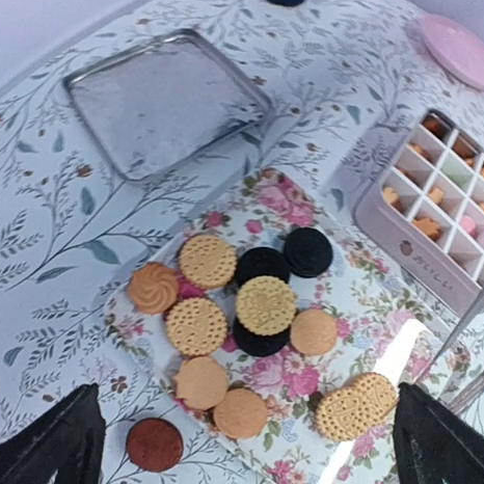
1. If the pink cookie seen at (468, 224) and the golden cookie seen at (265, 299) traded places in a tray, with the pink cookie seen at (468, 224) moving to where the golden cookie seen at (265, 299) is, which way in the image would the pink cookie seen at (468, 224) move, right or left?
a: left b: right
a: left
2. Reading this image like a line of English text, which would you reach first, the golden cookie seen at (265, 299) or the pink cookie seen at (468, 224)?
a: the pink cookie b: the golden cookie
b: the golden cookie
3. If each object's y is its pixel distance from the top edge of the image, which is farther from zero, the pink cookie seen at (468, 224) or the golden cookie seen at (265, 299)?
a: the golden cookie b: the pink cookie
a: the golden cookie
